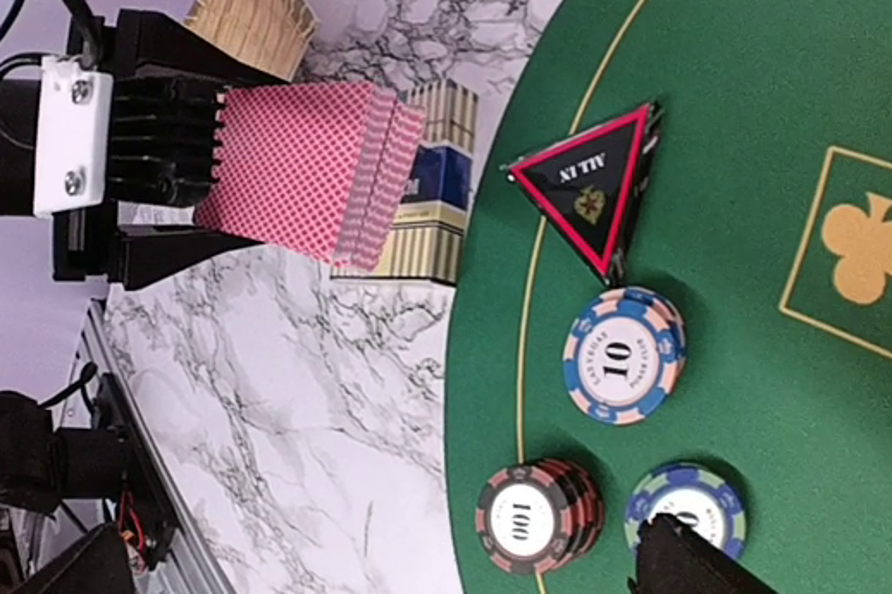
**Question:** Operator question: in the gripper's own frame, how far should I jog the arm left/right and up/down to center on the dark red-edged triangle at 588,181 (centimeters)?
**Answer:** 7.4 cm to the right, 2.6 cm up

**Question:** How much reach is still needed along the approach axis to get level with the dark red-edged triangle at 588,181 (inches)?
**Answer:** Around 5.2 in

